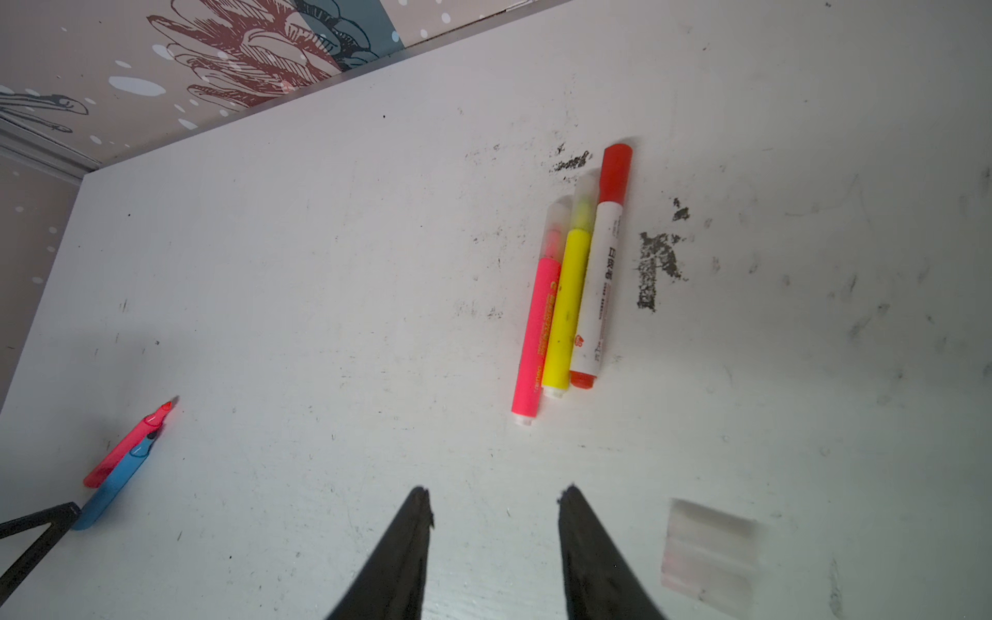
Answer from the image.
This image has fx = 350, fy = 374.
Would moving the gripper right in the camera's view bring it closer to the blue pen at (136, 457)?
no
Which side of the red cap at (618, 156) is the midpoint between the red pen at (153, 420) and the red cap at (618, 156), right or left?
left
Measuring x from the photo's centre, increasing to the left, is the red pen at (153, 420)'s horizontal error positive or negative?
positive
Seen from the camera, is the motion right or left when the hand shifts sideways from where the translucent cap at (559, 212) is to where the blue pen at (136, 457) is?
left
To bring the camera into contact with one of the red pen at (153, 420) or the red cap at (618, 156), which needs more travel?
the red pen
